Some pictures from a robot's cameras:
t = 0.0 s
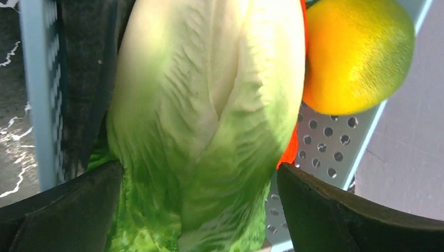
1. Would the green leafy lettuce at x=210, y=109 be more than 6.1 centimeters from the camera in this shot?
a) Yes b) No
a
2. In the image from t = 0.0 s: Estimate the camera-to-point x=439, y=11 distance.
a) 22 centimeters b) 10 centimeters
a
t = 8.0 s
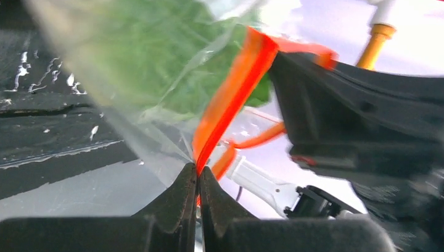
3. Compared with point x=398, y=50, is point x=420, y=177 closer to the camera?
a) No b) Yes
b
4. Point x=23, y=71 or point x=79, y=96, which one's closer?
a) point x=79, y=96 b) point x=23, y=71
b
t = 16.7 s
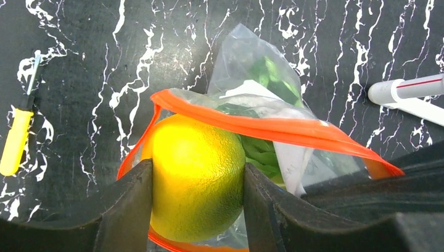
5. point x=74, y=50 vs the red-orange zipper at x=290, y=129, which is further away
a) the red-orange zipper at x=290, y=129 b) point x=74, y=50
b
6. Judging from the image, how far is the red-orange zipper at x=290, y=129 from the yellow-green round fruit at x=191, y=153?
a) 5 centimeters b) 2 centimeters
a
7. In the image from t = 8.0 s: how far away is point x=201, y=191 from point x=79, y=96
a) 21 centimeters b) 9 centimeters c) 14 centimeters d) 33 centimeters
d
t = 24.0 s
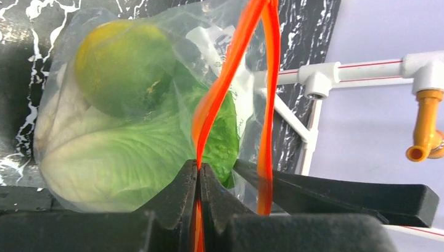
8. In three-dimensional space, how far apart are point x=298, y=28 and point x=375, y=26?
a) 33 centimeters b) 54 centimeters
a
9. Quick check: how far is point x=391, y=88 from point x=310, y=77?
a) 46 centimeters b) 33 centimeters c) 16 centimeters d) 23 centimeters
a
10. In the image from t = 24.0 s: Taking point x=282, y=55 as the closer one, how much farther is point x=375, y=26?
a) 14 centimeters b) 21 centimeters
b
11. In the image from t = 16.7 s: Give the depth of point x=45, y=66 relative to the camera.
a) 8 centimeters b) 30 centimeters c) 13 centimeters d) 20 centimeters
b
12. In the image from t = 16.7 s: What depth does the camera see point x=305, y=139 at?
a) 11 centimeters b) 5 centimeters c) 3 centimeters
a
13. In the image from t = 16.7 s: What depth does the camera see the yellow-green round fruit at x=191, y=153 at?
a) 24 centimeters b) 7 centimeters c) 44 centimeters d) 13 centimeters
d
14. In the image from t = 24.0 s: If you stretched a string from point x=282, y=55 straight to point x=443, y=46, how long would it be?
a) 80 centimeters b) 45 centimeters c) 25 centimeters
b
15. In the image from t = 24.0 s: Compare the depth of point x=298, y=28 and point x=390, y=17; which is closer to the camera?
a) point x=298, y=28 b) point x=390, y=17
a
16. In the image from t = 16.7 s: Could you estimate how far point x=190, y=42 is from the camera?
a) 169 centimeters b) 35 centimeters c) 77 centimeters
b
